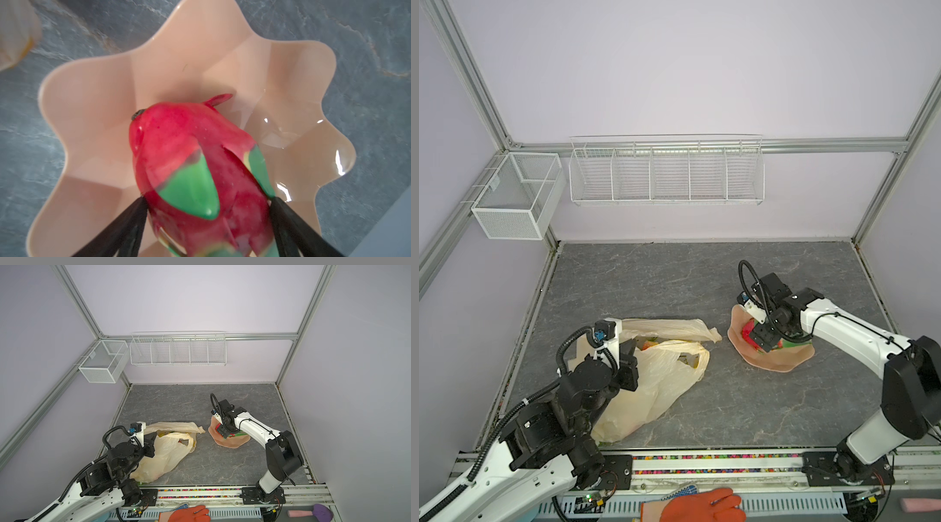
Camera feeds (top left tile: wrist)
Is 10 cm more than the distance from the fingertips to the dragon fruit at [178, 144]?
yes

